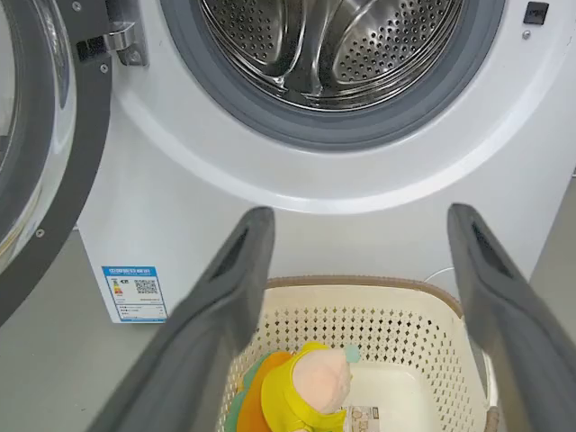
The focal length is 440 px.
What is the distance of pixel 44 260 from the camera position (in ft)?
1.41

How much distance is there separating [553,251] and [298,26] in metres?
0.66

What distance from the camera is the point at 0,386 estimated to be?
2.176ft

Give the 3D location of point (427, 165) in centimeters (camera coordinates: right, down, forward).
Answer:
(16.8, -6.1, 51.4)

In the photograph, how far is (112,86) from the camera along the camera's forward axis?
0.48 meters

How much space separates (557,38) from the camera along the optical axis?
410 mm

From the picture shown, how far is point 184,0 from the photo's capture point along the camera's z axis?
17.12 inches

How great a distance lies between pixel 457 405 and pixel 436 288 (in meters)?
0.14

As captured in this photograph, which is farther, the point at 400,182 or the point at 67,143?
the point at 400,182

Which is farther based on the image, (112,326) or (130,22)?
(112,326)

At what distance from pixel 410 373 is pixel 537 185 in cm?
31.2

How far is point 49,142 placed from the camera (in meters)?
0.33

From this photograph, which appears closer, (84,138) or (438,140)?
(84,138)

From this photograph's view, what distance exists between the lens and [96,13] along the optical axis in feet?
1.32

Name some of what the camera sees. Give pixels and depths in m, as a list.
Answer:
- white washing machine [356,178]: 0.534 m

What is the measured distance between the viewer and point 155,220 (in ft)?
1.88

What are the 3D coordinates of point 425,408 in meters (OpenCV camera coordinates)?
(0.180, 0.257, 0.571)

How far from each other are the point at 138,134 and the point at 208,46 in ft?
0.41
